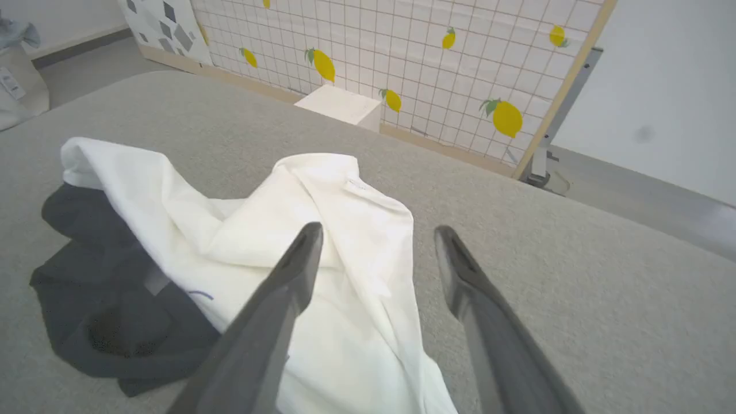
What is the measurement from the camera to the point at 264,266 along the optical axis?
0.201m

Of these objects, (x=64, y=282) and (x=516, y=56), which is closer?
(x=64, y=282)

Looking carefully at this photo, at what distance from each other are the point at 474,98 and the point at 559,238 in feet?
1.950

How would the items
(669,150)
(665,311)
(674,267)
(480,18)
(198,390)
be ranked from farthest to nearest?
1. (669,150)
2. (480,18)
3. (674,267)
4. (665,311)
5. (198,390)

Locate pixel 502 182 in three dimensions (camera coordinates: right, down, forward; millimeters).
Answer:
(168, -28, 349)

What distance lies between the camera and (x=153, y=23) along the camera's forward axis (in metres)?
1.214

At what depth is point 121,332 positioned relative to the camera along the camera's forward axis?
0.616ft

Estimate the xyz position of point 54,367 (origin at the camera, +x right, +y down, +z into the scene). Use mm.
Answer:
(-215, 112, 181)

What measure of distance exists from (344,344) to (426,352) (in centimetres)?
6.1

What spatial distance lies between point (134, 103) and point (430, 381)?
0.541 metres

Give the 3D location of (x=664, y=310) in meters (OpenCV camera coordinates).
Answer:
(0.261, 0.092, 0.236)

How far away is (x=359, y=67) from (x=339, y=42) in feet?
0.306

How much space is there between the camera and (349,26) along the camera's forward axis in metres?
0.820

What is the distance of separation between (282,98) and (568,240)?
1.124 metres

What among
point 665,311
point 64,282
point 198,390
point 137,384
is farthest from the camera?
point 665,311

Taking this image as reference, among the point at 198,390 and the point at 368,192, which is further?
the point at 368,192

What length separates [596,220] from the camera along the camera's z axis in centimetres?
31.3

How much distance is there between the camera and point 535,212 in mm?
312

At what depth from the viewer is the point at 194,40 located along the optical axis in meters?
1.165

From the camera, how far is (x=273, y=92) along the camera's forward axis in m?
1.143

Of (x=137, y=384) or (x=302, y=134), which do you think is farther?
(x=302, y=134)

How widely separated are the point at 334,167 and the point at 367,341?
17.3 cm

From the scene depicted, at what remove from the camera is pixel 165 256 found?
179 mm
